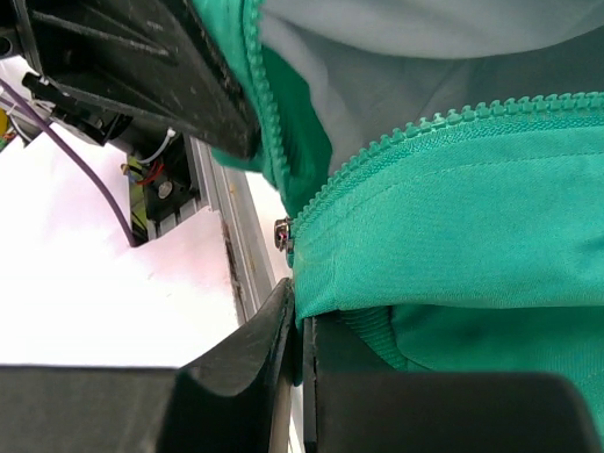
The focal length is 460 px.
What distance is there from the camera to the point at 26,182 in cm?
73.9

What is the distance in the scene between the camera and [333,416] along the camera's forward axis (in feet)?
0.11

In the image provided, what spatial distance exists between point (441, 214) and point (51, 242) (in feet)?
2.07

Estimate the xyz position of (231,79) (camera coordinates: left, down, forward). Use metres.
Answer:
(0.021, -0.043, 0.137)

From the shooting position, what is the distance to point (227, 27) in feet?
0.42

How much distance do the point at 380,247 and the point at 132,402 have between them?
0.08 m

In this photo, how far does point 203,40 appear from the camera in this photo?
0.14 m

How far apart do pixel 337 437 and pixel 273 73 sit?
12.0cm

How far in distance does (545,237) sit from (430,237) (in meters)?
0.03

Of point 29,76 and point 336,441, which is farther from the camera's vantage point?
point 29,76

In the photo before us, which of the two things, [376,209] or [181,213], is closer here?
[376,209]

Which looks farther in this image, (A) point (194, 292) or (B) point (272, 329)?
(A) point (194, 292)

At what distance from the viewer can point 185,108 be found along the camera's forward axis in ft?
0.49

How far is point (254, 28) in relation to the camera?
0.12 m

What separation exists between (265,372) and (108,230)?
1.715 ft

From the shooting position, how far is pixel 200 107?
0.14 m

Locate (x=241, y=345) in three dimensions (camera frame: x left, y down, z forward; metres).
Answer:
(0.012, 0.023, 0.089)

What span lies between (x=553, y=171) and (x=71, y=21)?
0.15 metres

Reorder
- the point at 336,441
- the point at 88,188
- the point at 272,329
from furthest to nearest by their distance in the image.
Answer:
1. the point at 88,188
2. the point at 272,329
3. the point at 336,441

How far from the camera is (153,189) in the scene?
0.52 metres

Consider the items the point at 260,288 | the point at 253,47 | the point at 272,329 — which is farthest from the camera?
the point at 260,288

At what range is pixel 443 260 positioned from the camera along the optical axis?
4.01 inches

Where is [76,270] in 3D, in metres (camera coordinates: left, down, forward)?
(0.271, 0.053, 0.555)
